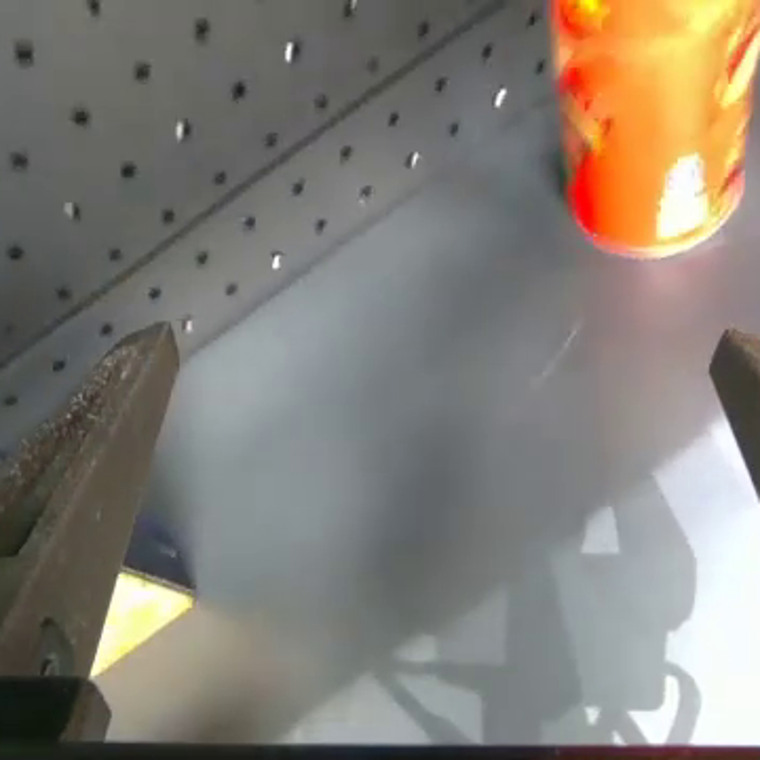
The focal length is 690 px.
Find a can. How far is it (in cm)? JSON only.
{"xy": [655, 55], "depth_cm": 19.5}
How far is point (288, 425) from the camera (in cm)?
28.4
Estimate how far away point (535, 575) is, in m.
0.228
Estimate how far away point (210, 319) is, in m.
0.307
